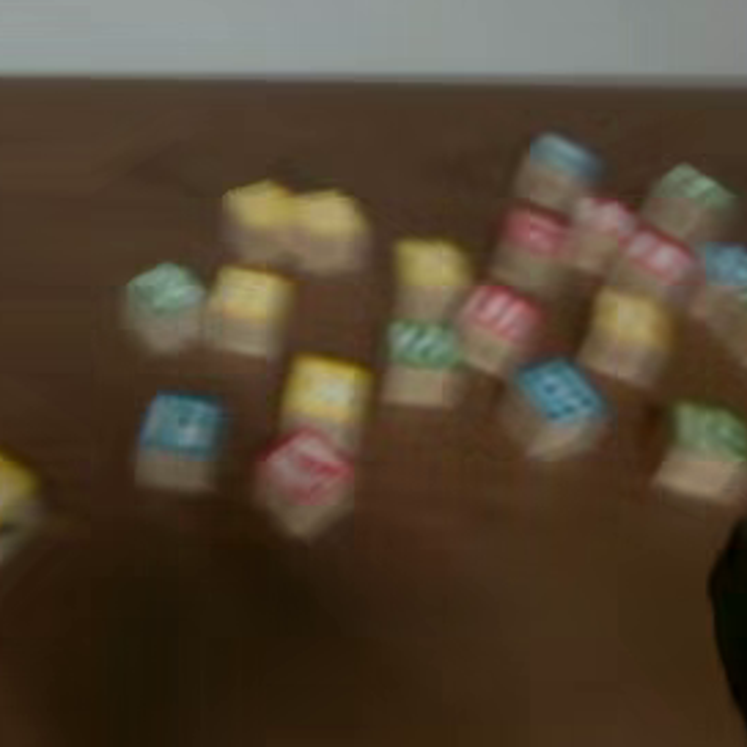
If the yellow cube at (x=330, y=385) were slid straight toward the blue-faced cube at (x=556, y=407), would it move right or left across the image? Right.
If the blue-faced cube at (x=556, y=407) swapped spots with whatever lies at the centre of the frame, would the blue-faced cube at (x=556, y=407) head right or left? Left.
